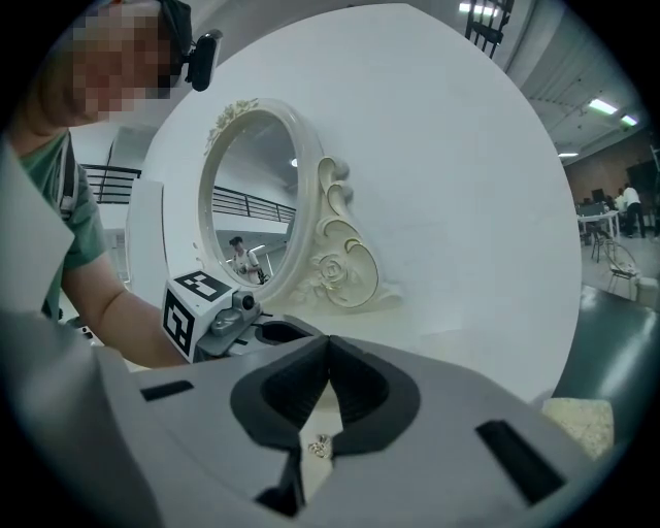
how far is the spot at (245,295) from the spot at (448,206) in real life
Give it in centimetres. 35.2 centimetres
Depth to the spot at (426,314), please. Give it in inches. 10.6 inches
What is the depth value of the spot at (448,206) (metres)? 0.238 metres
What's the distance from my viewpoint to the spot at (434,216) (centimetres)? 24.9 centimetres
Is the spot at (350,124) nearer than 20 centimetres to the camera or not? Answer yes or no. no
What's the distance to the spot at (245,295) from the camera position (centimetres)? 16.6 centimetres
